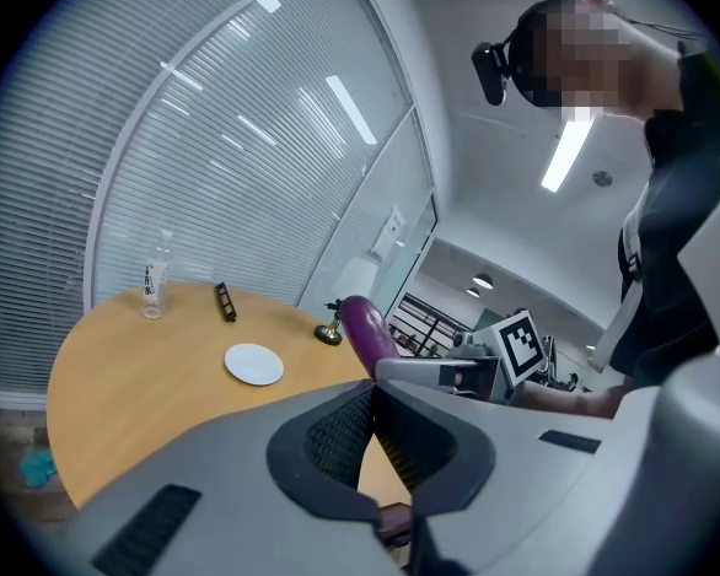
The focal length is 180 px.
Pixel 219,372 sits 0.35 m from the camera.
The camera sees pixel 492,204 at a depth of 2.38 m.
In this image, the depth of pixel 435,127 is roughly 1.33 m.
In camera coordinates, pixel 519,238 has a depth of 2.22 m.
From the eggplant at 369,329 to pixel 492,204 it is 3.31 m.
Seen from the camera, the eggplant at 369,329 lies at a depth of 0.19 m.
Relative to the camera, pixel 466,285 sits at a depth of 3.92 m.
